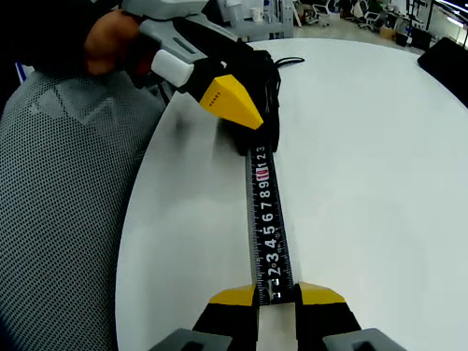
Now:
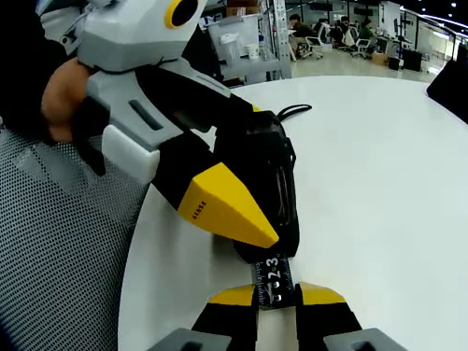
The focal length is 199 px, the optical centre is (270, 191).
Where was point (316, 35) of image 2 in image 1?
[324, 4]
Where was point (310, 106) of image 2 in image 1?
[303, 60]
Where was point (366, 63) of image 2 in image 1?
[373, 35]
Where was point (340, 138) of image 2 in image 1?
[324, 83]
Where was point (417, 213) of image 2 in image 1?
[382, 138]
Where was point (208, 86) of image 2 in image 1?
[221, 33]
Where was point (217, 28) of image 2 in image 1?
out of view
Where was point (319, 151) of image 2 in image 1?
[305, 90]
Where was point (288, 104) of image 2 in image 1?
[284, 56]
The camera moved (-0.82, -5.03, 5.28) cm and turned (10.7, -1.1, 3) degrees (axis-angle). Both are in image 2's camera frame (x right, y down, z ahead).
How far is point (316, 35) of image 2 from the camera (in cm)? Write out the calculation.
Match in image 1: (324, 4)
Lens distortion: too large to triangulate
Depth ≈ 325.0 cm
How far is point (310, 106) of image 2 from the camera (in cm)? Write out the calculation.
Match in image 1: (303, 60)
Lens distortion: too large to triangulate
Depth ≈ 29.2 cm
